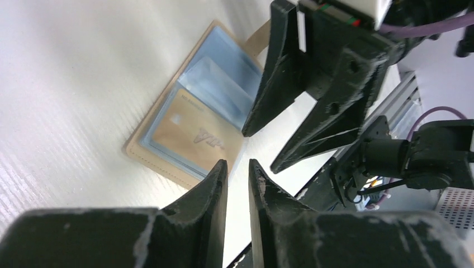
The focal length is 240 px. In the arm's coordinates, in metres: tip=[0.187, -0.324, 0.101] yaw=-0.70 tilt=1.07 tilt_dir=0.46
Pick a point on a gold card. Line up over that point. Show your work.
Gold card: pixel (194, 133)
Spot straight below the gripper: (184, 160)
Offset right in the image ≈ 0.010 m
Offset up in the image ≈ 0.023 m
Image right, in the arm's axes = (cos(yaw), sin(yaw)) = (cos(-0.70), sin(-0.70)) = (0.765, -0.644)
Image up, in the arm's axes = (-sin(yaw), cos(yaw)) = (0.644, 0.765)
Move = offset right × image right + offset up × image up = 0.010 × (0.765, -0.644) + 0.023 × (0.644, 0.765) = (0.022, 0.011) m
Goal = tip + move = (0.187, -0.324) + (0.022, 0.011) = (0.209, -0.313) m
Length of the move = √(0.022² + 0.011²) = 0.025 m
Lined up already (within 0.02 m)? 0.025 ≥ 0.02, so no
